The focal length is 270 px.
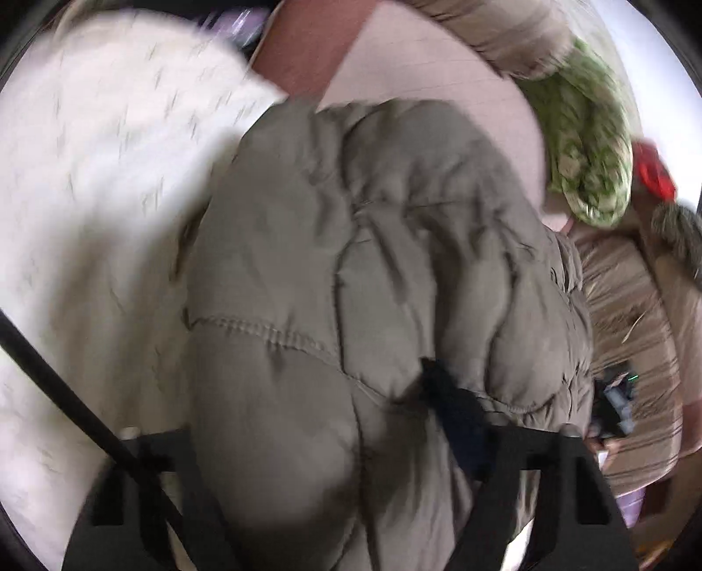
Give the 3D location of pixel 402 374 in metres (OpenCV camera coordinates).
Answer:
(0.017, 0.025, 0.081)

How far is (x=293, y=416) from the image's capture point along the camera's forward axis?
0.202 feet

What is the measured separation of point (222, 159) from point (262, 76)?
0.17 m

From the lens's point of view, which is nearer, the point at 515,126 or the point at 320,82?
the point at 320,82

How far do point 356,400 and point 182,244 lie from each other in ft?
0.43

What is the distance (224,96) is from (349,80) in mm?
150

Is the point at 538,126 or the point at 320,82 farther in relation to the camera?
the point at 538,126

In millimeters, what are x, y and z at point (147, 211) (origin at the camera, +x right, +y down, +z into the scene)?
(-121, -50, 123)

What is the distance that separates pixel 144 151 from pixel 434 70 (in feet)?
1.05

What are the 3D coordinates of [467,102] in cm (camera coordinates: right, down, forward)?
(15.8, -25.8, 27.0)

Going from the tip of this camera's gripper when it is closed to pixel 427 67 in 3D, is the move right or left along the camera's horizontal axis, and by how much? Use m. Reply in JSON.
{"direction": "right", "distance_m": 0.095}

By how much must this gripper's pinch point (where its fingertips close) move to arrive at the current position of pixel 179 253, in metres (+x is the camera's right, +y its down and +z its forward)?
(-0.097, -0.059, 0.002)

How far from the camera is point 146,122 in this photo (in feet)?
0.41

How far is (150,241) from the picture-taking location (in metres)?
0.12

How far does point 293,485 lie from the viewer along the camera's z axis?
5.4cm

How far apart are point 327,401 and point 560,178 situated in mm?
570

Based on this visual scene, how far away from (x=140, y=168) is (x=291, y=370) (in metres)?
0.17

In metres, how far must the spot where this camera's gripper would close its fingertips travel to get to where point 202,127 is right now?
0.20

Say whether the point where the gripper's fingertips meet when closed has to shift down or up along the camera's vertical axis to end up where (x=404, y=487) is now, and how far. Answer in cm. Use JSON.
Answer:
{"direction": "down", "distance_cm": 2.4}

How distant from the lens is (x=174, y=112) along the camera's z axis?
14.2 centimetres

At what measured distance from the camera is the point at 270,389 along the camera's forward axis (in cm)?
6.2

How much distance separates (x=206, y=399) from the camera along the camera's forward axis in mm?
57

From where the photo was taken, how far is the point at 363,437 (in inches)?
2.85

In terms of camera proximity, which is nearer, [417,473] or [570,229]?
[417,473]

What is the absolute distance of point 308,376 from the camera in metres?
0.07

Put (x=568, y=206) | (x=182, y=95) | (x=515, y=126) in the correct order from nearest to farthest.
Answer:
1. (x=182, y=95)
2. (x=515, y=126)
3. (x=568, y=206)

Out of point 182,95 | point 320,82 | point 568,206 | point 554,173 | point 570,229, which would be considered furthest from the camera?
point 570,229
